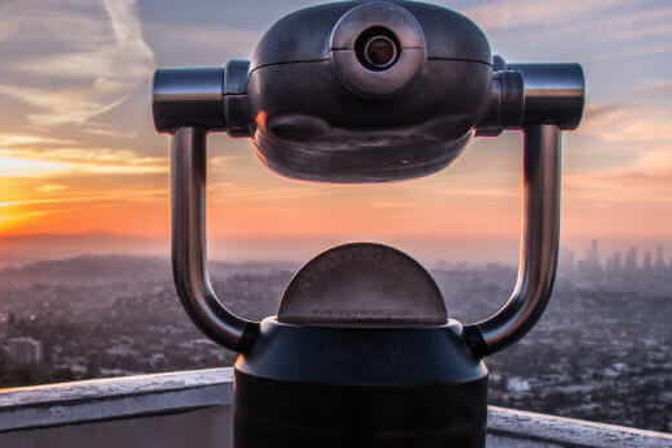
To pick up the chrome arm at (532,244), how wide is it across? 1.3 inches
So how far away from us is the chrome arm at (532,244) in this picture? 43.9 inches
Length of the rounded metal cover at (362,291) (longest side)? 5.7 inches
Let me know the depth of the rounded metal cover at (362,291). 43.6 inches
